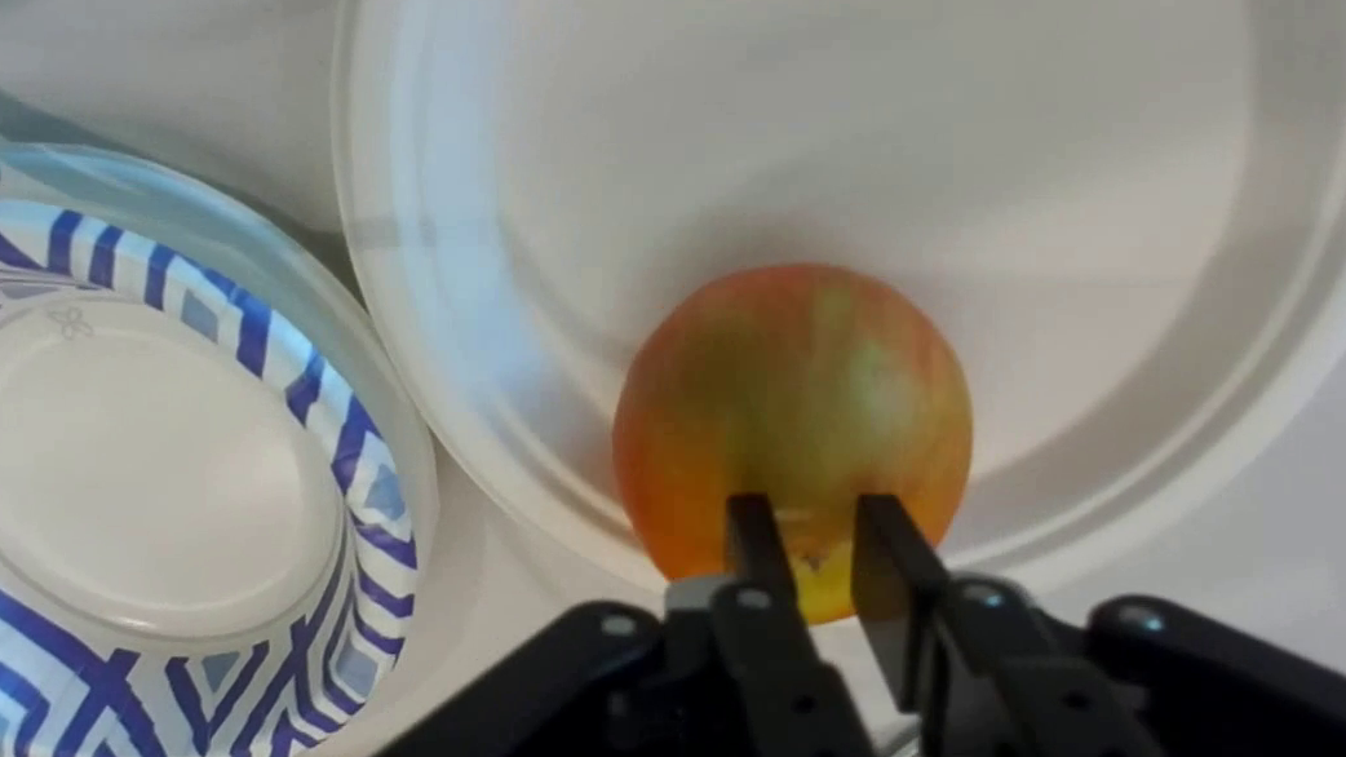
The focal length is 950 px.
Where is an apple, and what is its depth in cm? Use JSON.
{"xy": [797, 390], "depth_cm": 17.3}
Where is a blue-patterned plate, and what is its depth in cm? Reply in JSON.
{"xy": [140, 456], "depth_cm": 24.3}
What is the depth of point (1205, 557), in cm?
25.5
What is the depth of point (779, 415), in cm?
17.4
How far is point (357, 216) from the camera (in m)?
0.203
